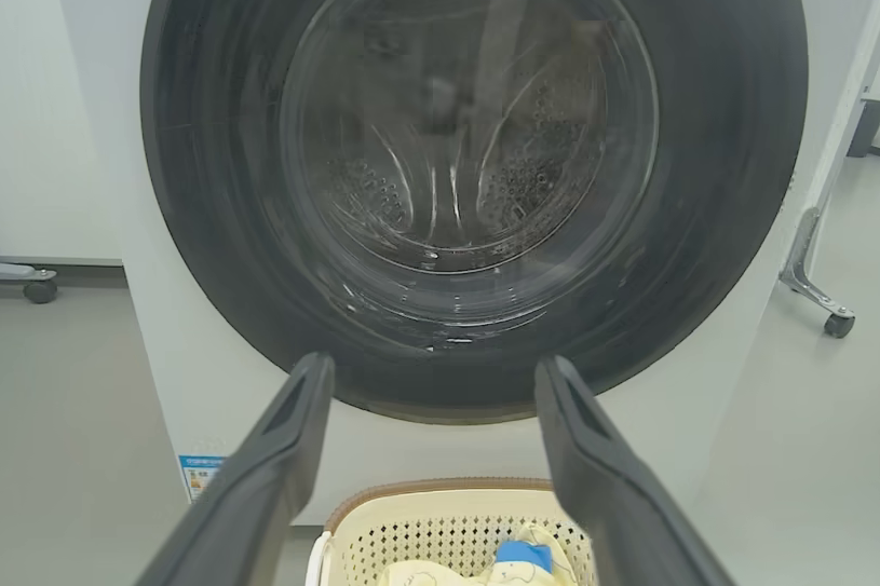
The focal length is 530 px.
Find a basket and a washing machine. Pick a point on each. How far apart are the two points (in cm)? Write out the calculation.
Basket: pixel (440, 522), depth: about 54.3 cm
Washing machine: pixel (463, 125), depth: about 44.0 cm
Offset in the image plane: about 37.4 cm
Depth offset = 54.3 - 44.0 = 10.3 cm
Distance = sqrt(offset in the image plane^2 + depth offset^2) = sqrt(37.4^2 + 10.3^2) = 38.8 cm
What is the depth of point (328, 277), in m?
0.460
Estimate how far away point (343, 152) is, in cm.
43.9
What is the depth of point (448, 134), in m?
0.444
